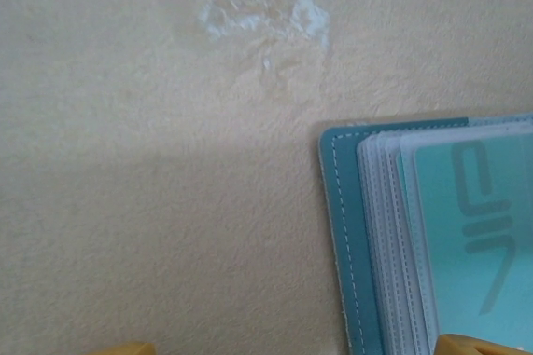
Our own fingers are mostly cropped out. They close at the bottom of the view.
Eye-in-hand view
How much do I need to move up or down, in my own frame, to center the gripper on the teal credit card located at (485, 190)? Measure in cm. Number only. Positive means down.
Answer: -2.9
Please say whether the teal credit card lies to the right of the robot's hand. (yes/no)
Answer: Yes.
